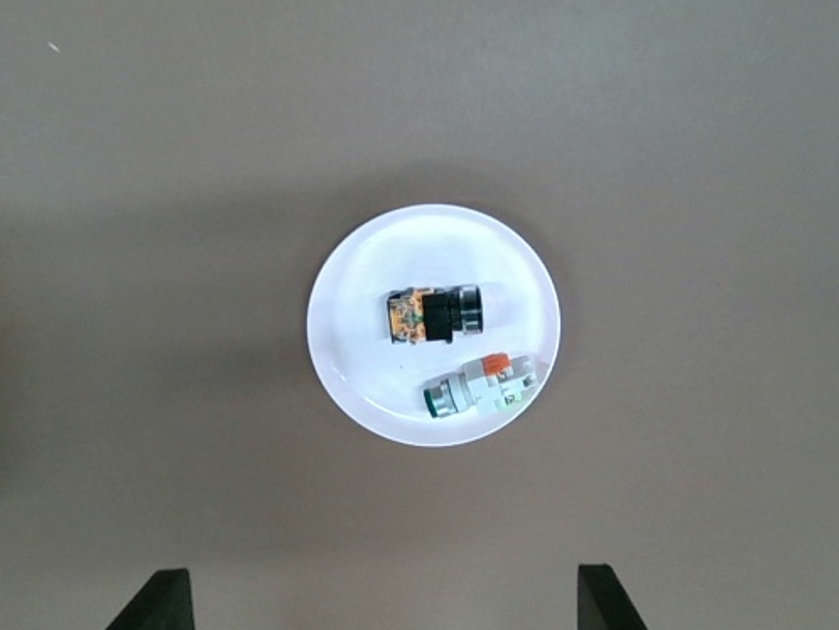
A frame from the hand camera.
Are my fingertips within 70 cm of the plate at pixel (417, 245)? yes
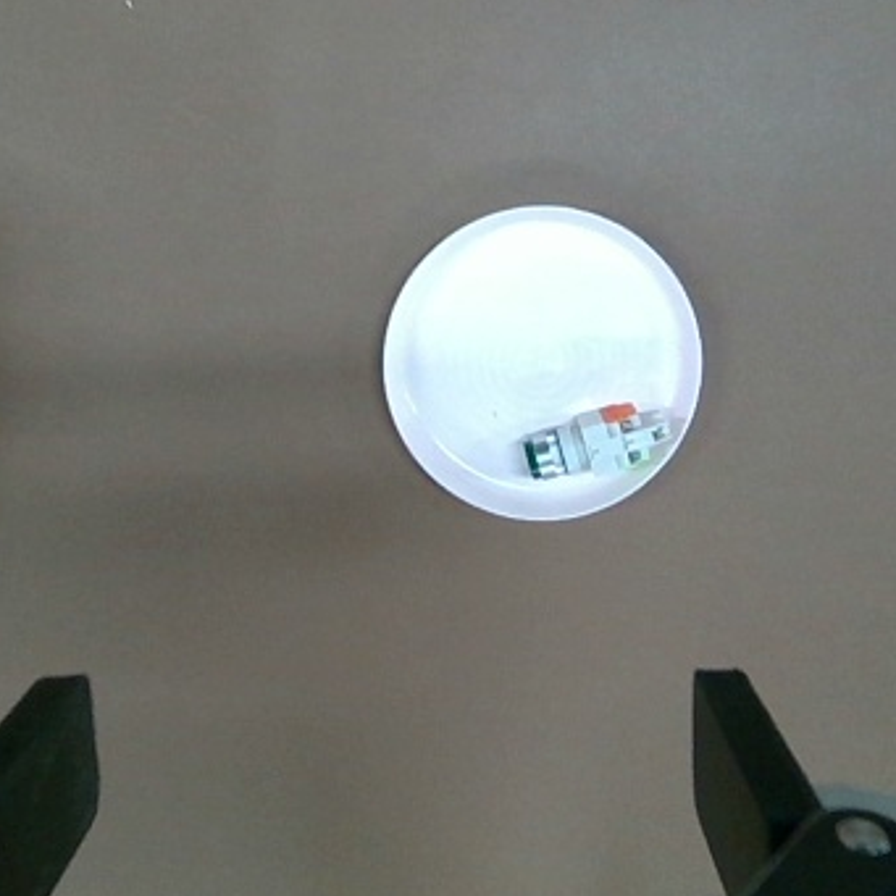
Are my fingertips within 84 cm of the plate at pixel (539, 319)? yes
